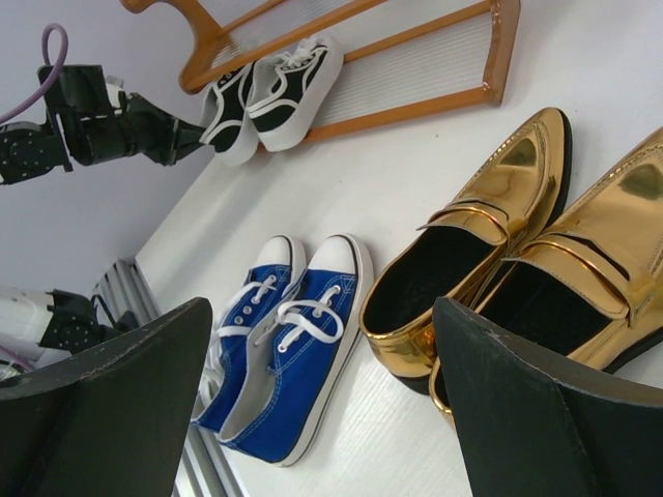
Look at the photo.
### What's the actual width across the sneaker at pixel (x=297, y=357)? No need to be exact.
~9 centimeters

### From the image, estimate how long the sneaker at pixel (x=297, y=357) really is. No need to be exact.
~24 centimeters

